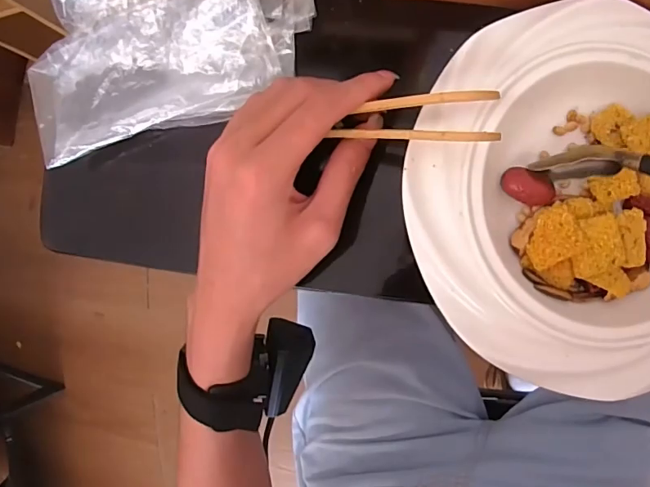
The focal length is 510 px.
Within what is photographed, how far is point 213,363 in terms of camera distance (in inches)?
11.07

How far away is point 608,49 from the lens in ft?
0.736

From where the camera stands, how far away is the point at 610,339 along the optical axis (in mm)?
226

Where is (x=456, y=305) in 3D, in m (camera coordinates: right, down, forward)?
(0.065, 0.031, 0.243)

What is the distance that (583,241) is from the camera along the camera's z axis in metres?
0.242

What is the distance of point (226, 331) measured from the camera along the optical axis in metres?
0.272

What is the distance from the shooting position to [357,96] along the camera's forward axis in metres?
0.235

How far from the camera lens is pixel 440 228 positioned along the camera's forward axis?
243mm

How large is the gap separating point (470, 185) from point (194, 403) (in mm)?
213

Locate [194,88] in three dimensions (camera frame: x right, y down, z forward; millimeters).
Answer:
(-87, -95, 301)

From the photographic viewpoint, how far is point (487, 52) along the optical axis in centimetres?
23.7

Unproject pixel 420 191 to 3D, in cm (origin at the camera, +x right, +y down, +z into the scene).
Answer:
(4.7, -2.6, 24.4)

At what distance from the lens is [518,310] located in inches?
9.34
